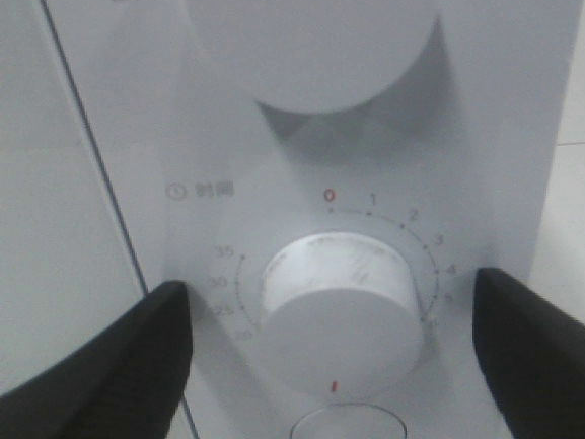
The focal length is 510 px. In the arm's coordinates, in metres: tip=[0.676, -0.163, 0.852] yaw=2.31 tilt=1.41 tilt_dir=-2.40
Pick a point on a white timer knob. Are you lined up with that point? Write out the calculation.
White timer knob: pixel (340, 318)
Spot straight below the gripper: (325, 309)
Gap right in the image: about 0.003 m
Gap up in the image: about -0.010 m
Image right, in the arm's axes = (cos(yaw), sin(yaw)) = (cos(2.31), sin(2.31)) = (-0.674, 0.739)
Image up, in the arm's axes = (-sin(yaw), cos(yaw)) = (-0.739, -0.674)
Move = gap right * image right + gap up * image up = 0.003 * (-0.674, 0.739) + (-0.010) * (-0.739, -0.674) = (0.005, 0.009) m
New position = tip + move = (0.676, -0.163) + (0.005, 0.009) = (0.681, -0.154) m
Distance to move = sqrt(0.005^2 + 0.009^2) = 0.010 m
Lined up (within 0.02 m)? 0.010 < 0.02, so yes
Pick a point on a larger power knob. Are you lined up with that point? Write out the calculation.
Larger power knob: pixel (309, 23)
Spot straight below the gripper: (325, 309)
Gap right in the image: about -0.004 m
Gap up in the image: about -0.012 m (measured in the arm's xy plane; from this camera angle, the point appears above the landing spot)
Image right, in the arm's axes = (cos(yaw), sin(yaw)) = (cos(2.31), sin(2.31)) = (-0.674, 0.739)
Image up, in the arm's axes = (-sin(yaw), cos(yaw)) = (-0.739, -0.674)
Move = gap right * image right + gap up * image up = -0.004 * (-0.674, 0.739) + (-0.012) * (-0.739, -0.674) = (0.012, 0.005) m
New position = tip + move = (0.676, -0.163) + (0.012, 0.005) = (0.688, -0.158) m
Distance to move = sqrt(0.012^2 + 0.005^2) = 0.013 m
Lined up (within 0.02 m)? 0.013 < 0.02, so yes
